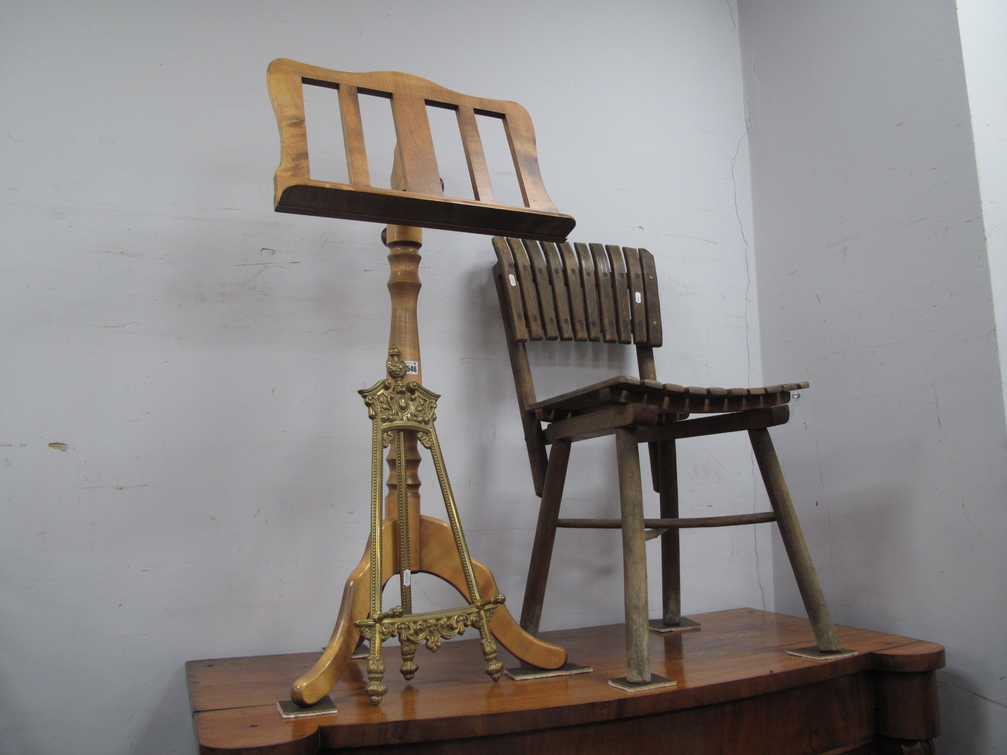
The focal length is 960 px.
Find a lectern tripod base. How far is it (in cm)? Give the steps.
Position in the image: (431, 565)
Endpoints: (294, 684), (498, 591)
Apparent span = sqrt((498 - 294)**2 + (684 - 591)**2) = 224 px
True span ~ 31.6 cm
Depth = focal length * true span / apparent span = 960 * 31.6 / 224 = 135.4 cm
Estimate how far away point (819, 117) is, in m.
2.024
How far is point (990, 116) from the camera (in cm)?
167.0
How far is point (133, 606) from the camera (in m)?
1.536
